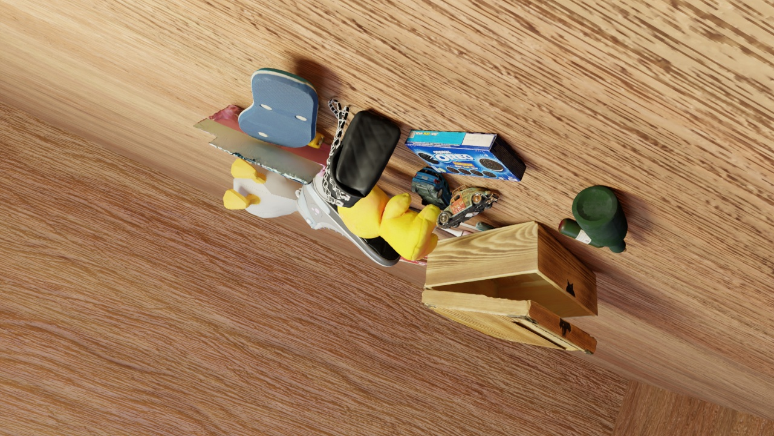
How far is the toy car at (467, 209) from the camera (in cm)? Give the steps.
Edges: (438, 226), (496, 193)
Actual size across the line of sight ≈ 10.9 cm
Apparent size = sqrt((496 - 438)^2 + (226 - 193)^2) = 67 px
Focal length ≈ 550 px
Depth = focal length * actual size / apparent size = 550 * 10.9 / 67 = 89.5 cm
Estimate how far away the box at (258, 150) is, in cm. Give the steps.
Edges: (199, 121), (319, 171)
Actual size across the line of sight ≈ 22.3 cm
Apparent size = sqrt((319 - 199)^2 + (171 - 121)^2) = 130 px
Depth = focal length * actual size / apparent size = 550 * 22.3 / 130 = 94.3 cm
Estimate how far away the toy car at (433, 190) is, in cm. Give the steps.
Edges: (417, 171), (446, 206)
Actual size across the line of sight ≈ 7.7 cm
Apparent size = sqrt((446 - 417)^2 + (206 - 171)^2) = 45 px
Depth = focal length * actual size / apparent size = 550 * 7.7 / 45 = 94.1 cm
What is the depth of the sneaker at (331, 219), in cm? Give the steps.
Edges: (300, 188), (391, 266)
Actual size across the line of sight ≈ 25.2 cm
Apparent size = sqrt((391 - 300)^2 + (266 - 188)^2) = 120 px
Depth = focal length * actual size / apparent size = 550 * 25.2 / 120 = 115.5 cm
